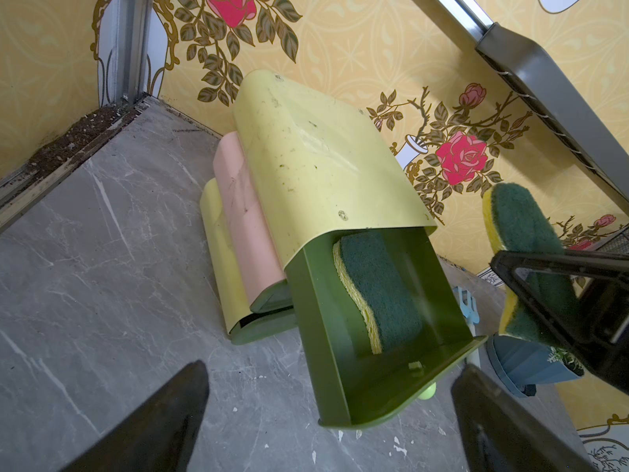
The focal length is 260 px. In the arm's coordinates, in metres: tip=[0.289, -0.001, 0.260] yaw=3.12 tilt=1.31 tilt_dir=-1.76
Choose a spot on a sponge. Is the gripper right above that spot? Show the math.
Sponge: at (367, 272)
Spot straight below the gripper: (182, 462)
Error right in the picture ≈ 0.097 m
Error up in the picture ≈ 0.130 m
Picture right, in the arm's axes = (cos(yaw), sin(yaw)) = (cos(3.12), sin(3.12)) = (-1.000, 0.022)
Picture up, in the arm's axes = (-sin(yaw), cos(yaw)) = (-0.022, -1.000)
Move = error right × picture right + error up × picture up = 0.097 × (-1.000, 0.022) + 0.130 × (-0.022, -1.000) = (-0.100, -0.128) m
Target = tip + move = (0.289, -0.001) + (-0.100, -0.128) = (0.189, -0.129) m
Distance to move = √((-0.100)² + (-0.128)²) = 0.162 m
Lined up (within 0.02 m)? 0.162 ≥ 0.02, so no
